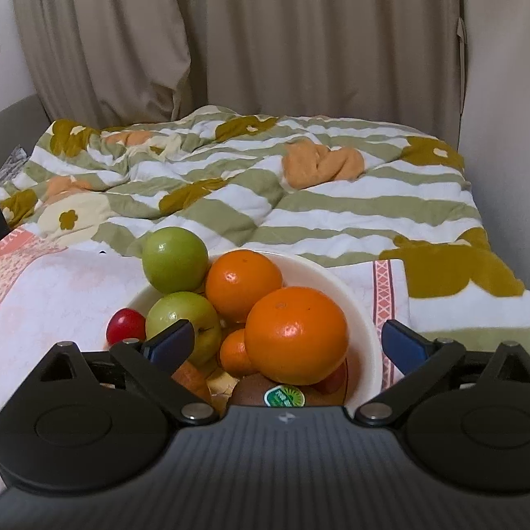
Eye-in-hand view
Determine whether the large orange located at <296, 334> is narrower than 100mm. yes
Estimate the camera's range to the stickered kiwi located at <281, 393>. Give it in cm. 15.1cm
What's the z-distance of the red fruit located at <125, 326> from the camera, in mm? 192mm
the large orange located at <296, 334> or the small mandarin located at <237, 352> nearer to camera the large orange
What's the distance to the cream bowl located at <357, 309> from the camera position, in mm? 205mm
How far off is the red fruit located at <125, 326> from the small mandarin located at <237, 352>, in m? 0.086m
